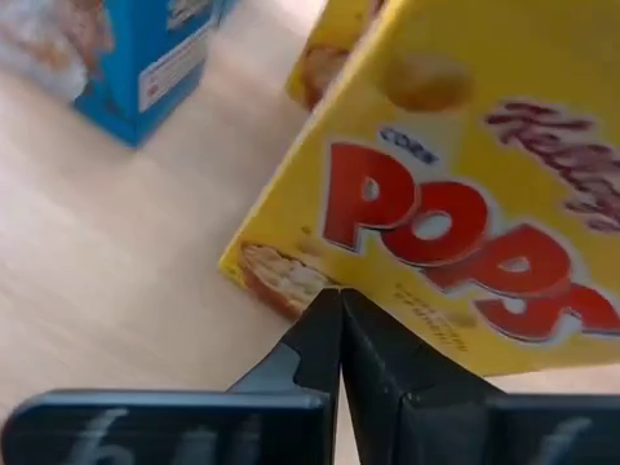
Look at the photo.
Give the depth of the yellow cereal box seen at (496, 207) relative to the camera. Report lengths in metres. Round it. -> 0.07 metres
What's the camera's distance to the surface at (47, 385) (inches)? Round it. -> 5 inches
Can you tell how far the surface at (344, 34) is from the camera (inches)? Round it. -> 6 inches
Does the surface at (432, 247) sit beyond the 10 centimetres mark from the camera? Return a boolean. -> false
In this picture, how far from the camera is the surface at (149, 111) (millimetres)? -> 136 millimetres
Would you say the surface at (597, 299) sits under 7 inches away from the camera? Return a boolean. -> true
